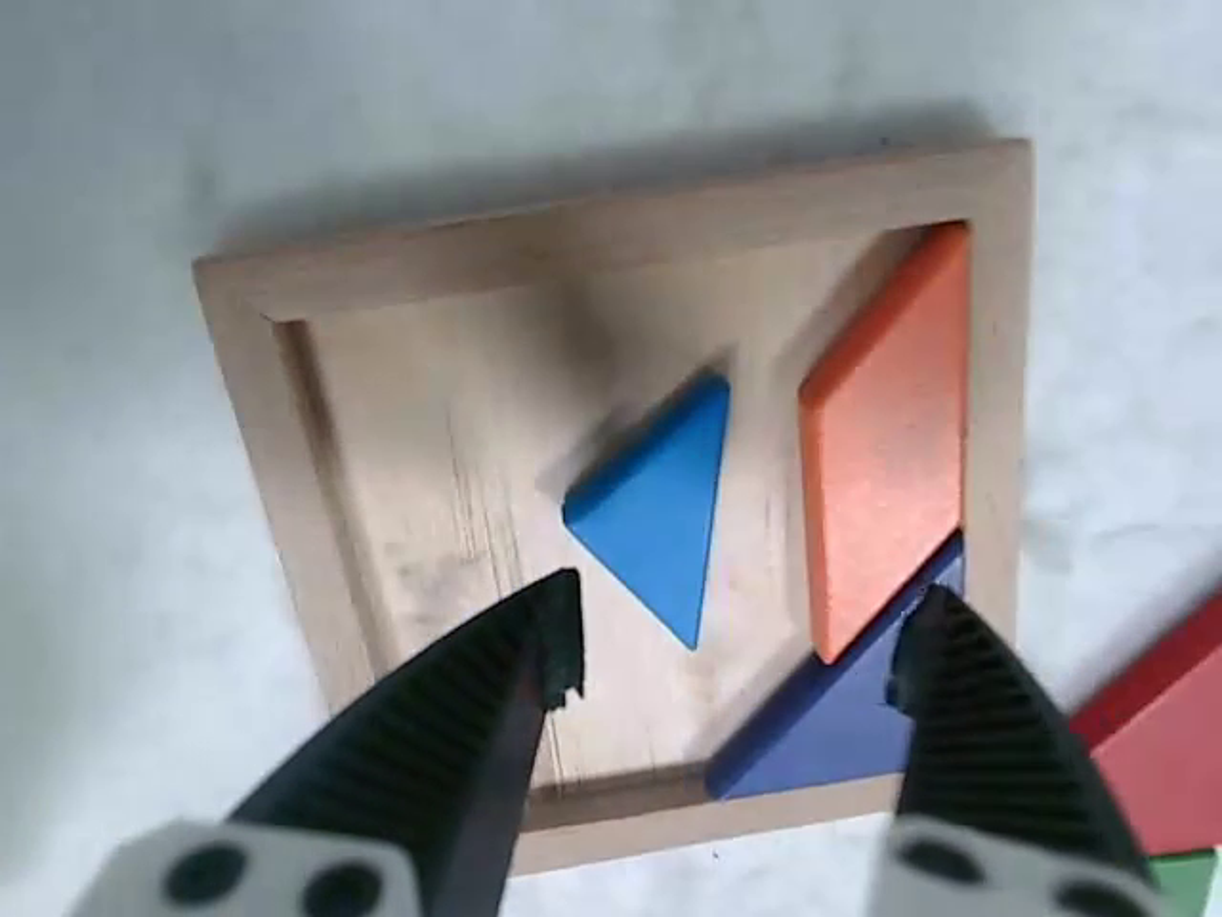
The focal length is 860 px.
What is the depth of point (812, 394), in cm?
14.0
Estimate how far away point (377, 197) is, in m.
0.124
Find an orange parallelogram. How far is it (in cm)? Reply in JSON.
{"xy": [881, 440], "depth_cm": 14.3}
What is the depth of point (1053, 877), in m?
0.073
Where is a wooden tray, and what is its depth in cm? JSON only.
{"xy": [575, 230], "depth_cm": 12.7}
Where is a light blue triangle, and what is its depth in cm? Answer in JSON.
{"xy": [659, 509], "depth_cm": 14.5}
